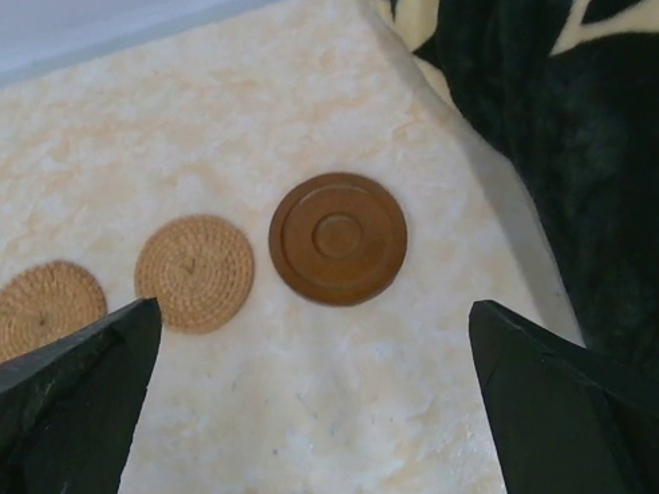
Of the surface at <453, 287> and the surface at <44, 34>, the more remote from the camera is the surface at <44, 34>.
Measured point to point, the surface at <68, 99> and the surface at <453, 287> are 396 millimetres apart.
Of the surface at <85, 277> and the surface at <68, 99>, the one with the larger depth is the surface at <68, 99>.
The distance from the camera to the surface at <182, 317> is 410 millimetres.
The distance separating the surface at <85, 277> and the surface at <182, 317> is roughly 95 millimetres.
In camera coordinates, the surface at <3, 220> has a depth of 462 millimetres.
